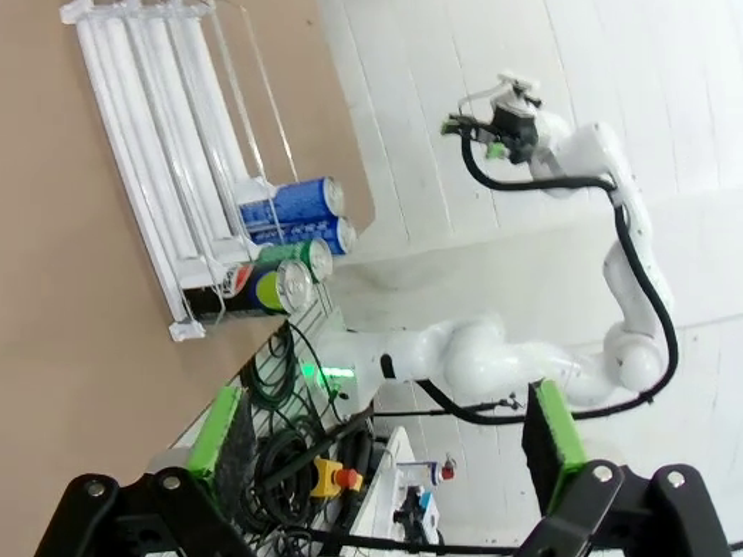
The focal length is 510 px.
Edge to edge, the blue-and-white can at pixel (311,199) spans 4.6 centimetres.
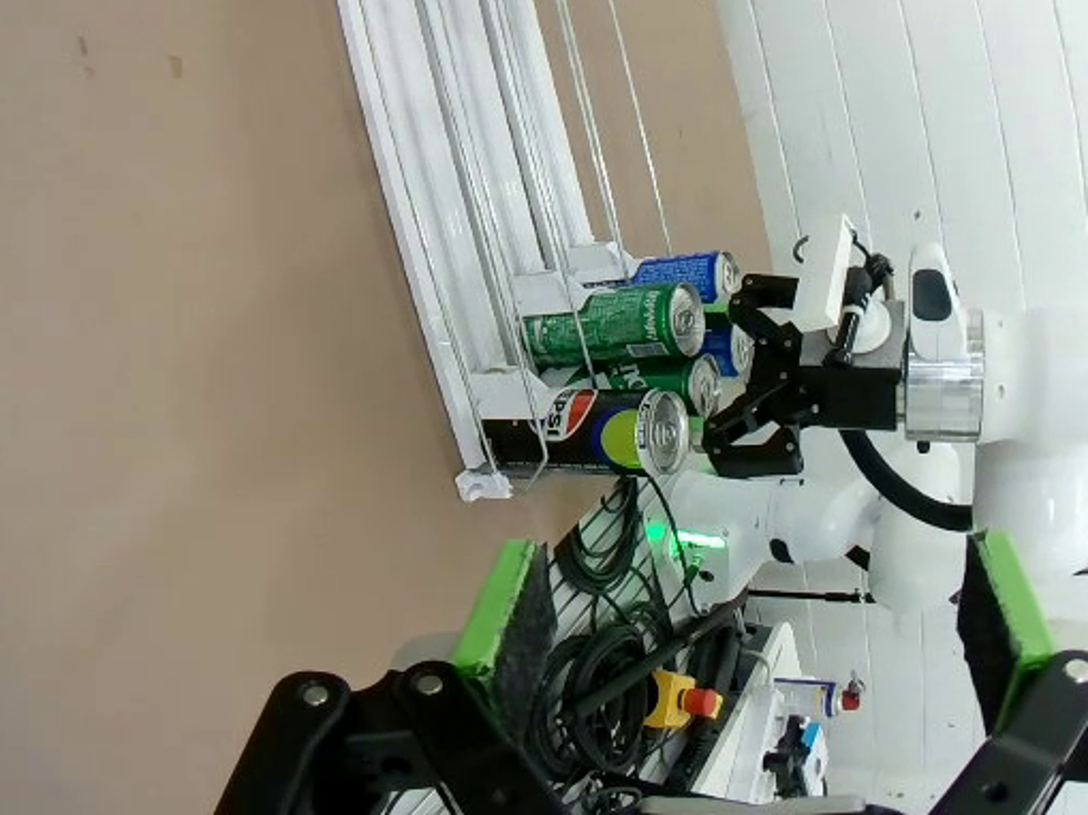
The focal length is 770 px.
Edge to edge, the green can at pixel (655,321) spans 4.6 centimetres.
